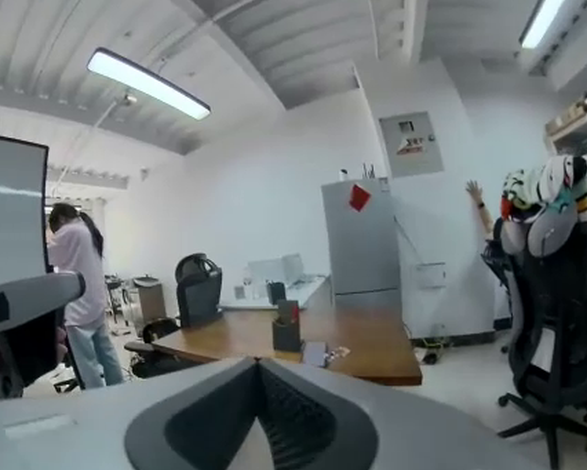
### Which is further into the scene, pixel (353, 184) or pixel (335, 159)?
Pixel (335, 159).

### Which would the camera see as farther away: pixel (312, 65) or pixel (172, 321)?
Pixel (312, 65).

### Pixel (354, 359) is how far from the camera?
Approximately 0.55 m.

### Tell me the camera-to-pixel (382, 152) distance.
Approximately 1.88 m.

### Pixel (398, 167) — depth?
Approximately 1.83 m.

